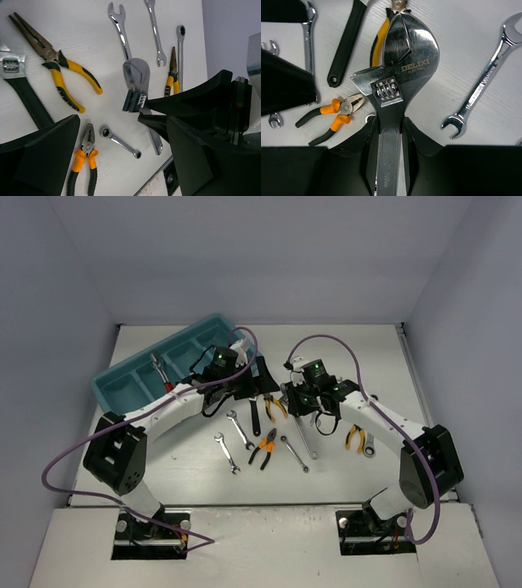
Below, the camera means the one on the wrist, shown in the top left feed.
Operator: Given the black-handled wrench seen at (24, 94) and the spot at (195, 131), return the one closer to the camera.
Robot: the spot at (195, 131)
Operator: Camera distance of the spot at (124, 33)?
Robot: about 31.5 centimetres
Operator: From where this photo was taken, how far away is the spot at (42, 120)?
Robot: about 22.7 centimetres
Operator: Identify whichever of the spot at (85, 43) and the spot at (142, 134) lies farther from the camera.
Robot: the spot at (142, 134)
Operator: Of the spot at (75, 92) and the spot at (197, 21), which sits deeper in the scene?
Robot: the spot at (197, 21)
